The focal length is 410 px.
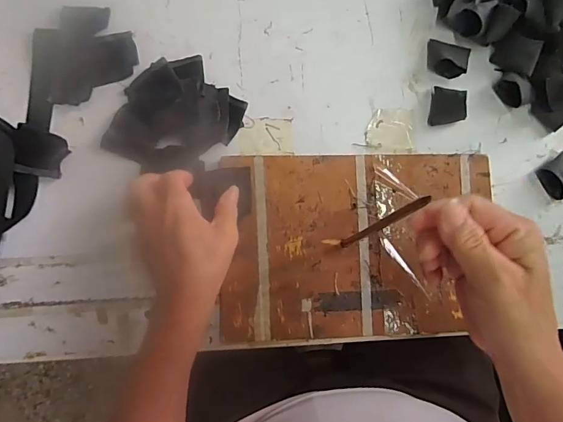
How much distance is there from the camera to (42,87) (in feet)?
1.392

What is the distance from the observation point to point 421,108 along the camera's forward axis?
0.428m

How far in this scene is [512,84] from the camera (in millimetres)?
411

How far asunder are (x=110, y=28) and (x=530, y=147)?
0.458 m

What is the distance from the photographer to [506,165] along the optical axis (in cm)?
42.3

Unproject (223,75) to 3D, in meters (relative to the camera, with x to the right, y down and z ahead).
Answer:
(-0.059, -0.140, 0.429)

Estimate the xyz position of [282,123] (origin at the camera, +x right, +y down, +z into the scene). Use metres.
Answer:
(0.003, -0.090, 0.424)

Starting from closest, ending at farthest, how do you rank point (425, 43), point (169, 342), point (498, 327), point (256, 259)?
point (498, 327), point (169, 342), point (256, 259), point (425, 43)

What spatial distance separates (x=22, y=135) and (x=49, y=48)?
0.096m

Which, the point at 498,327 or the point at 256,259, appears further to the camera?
the point at 256,259

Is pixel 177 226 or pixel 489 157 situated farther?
pixel 489 157

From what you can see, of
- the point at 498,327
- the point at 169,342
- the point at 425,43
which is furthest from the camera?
the point at 425,43

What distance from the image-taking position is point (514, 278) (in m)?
0.224

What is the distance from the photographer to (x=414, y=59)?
438 mm

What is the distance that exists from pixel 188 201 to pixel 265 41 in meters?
0.204

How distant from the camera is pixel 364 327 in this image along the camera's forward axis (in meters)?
0.388

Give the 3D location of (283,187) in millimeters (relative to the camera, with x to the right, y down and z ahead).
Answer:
(4, -23, 403)

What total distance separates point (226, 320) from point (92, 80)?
271 millimetres

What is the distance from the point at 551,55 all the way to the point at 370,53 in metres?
0.183

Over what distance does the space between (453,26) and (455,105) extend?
9.5cm

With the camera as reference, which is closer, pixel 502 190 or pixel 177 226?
pixel 177 226

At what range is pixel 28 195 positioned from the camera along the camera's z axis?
1.325 ft

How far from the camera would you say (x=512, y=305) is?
0.223 metres
